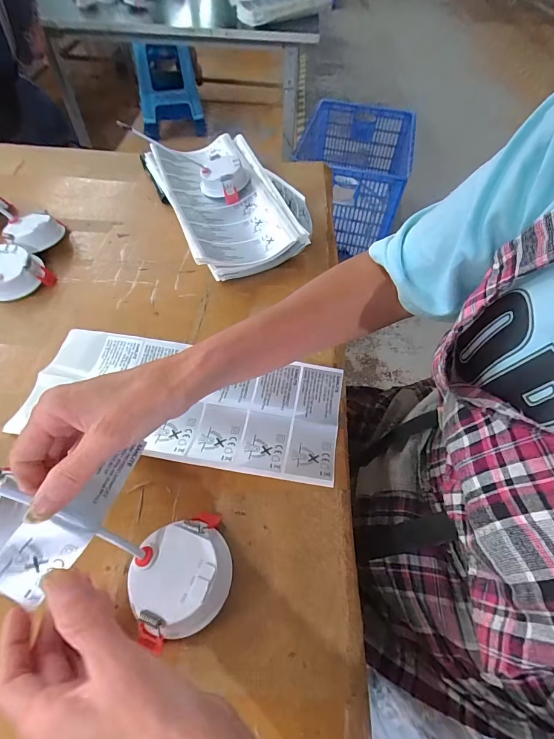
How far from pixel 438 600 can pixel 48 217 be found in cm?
60.3

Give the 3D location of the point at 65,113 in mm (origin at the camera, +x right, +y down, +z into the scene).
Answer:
(-1189, -1437, 2043)

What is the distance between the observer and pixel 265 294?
45.6cm

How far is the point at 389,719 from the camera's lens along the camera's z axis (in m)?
0.30

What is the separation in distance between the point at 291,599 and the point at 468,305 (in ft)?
0.80

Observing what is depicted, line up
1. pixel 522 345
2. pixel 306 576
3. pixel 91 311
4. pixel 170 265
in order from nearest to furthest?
pixel 522 345, pixel 306 576, pixel 91 311, pixel 170 265

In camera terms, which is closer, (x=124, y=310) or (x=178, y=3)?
(x=124, y=310)

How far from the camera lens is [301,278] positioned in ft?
1.57

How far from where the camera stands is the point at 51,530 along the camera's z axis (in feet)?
0.72

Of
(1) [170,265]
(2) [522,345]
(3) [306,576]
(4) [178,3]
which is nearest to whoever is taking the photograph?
(2) [522,345]

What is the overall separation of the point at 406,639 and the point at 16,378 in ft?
1.43

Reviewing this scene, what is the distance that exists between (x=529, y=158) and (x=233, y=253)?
0.32 m

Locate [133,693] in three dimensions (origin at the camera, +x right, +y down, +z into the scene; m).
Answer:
(-0.062, 0.141, 0.158)

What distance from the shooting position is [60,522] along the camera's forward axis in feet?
0.73

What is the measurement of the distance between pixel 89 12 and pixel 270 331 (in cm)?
173.5

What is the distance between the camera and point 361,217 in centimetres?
164.3

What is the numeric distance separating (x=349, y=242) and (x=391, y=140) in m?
0.72

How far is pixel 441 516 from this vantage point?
0.31m

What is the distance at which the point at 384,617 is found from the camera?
1.091ft

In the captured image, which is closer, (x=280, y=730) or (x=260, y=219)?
(x=280, y=730)

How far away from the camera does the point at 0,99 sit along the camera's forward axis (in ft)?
3.37

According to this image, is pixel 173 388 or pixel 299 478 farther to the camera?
pixel 299 478

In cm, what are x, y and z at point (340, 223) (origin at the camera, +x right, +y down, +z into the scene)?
(29.2, -67.5, 168.0)
